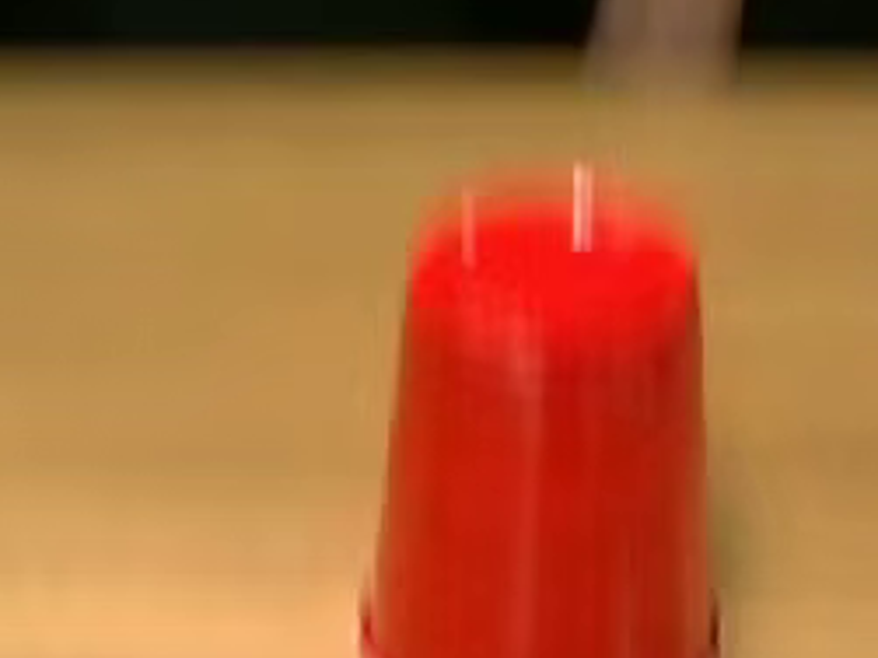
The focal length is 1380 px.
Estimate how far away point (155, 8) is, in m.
0.705
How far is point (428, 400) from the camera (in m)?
0.294
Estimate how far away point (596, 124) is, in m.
0.591
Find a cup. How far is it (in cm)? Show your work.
Pixel: (540, 600)
Opposite edges: (390, 451), (701, 451)
Apparent span = 701 - 390 = 311 px
True span ≈ 6.9 cm
Distance = focal length × true span / apparent span = 1380 × 6.9 / 311 = 30.6 cm
